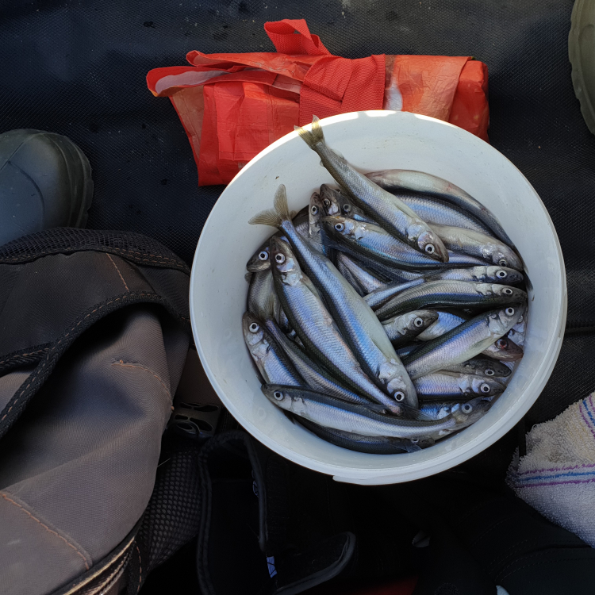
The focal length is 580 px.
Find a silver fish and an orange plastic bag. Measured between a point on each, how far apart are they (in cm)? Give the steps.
Silver fish: pixel (346, 309), depth ≈ 40.3 cm
Orange plastic bag: pixel (304, 91), depth ≈ 46.8 cm
Offset in the image plane ≈ 17.9 cm
Depth offset = 46.8 - 40.3 = 6.5 cm
Distance = √(offset in the image plane² + depth offset²) = √(17.9² + 6.5²) = 19.0 cm
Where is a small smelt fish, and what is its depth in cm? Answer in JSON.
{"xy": [369, 417], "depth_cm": 37.7}
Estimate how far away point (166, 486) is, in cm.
36.5
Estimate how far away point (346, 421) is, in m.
0.38
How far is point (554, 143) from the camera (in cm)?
52.3
